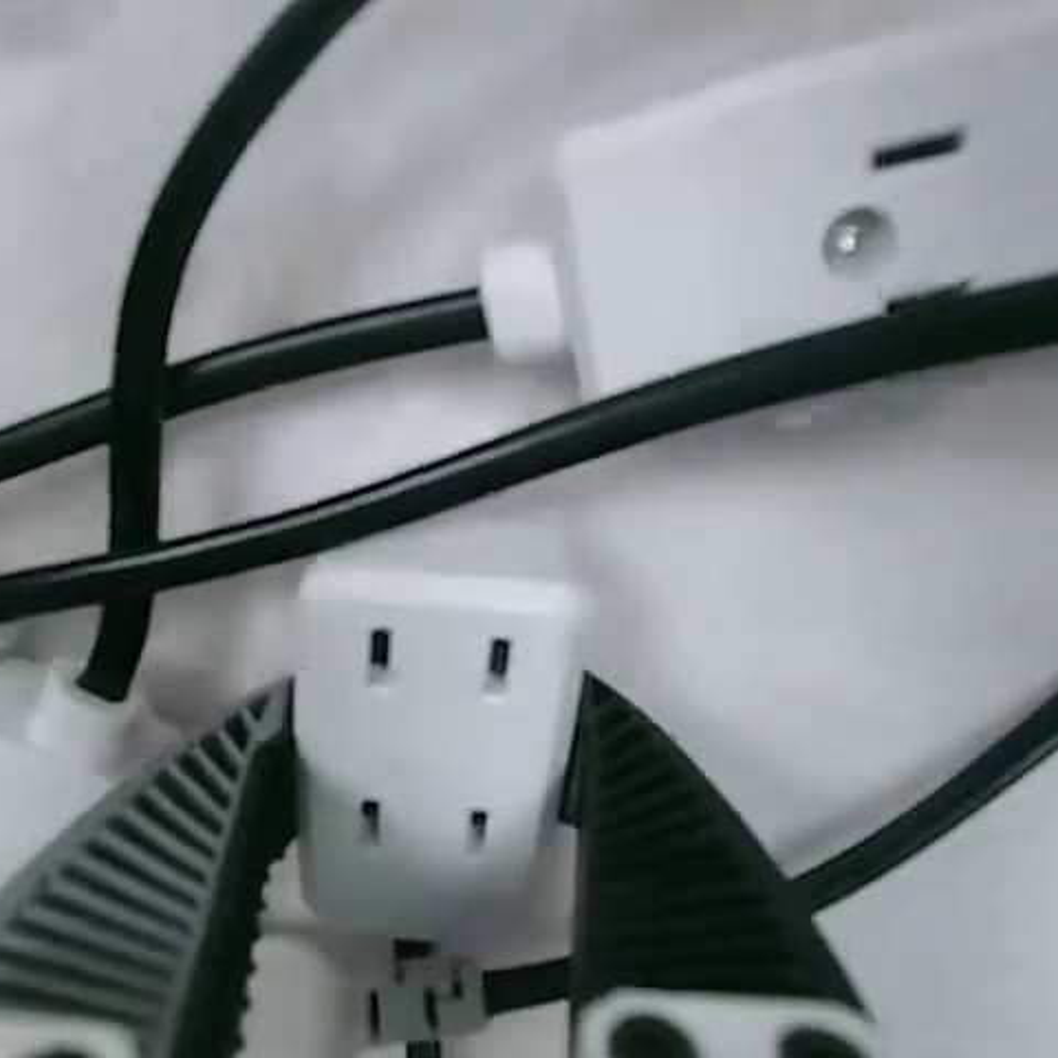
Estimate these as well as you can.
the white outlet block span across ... 0.028 m
